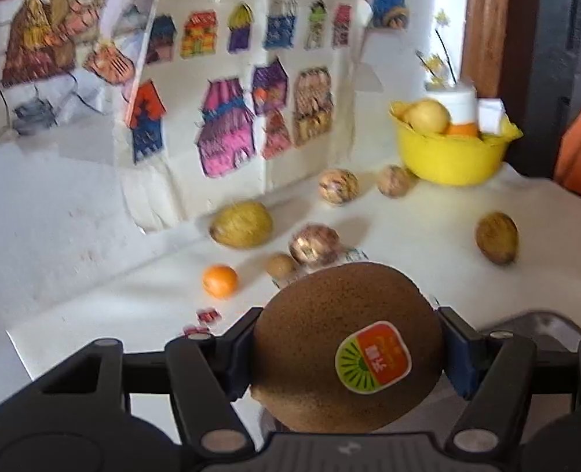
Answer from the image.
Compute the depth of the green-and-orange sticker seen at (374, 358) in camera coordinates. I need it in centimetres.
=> 10.7
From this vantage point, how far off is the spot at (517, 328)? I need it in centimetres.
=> 35.7
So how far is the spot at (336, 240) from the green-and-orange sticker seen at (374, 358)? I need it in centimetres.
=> 35.0
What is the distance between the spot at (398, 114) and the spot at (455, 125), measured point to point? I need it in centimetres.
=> 9.7
